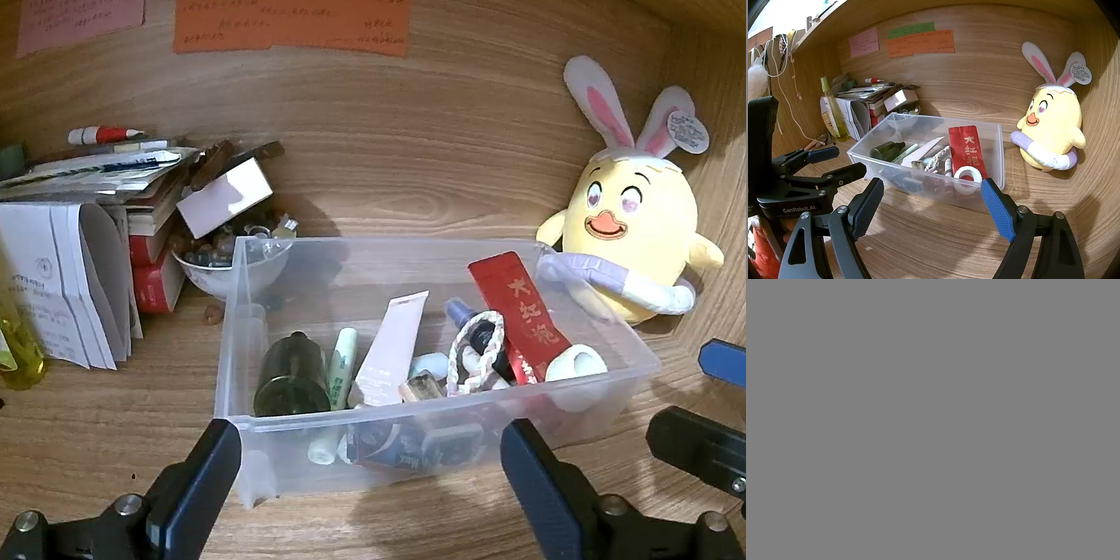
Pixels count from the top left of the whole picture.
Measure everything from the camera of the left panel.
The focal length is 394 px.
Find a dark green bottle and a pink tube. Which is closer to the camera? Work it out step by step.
Dark green bottle: at (292, 377), depth ≈ 20.6 cm
Pink tube: at (394, 349), depth ≈ 26.4 cm
Depths: 20.6 < 26.4
Answer: dark green bottle
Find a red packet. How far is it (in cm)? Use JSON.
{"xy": [523, 310], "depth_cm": 26.9}
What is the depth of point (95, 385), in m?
0.238
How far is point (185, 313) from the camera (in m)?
0.316
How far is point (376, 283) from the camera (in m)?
0.310
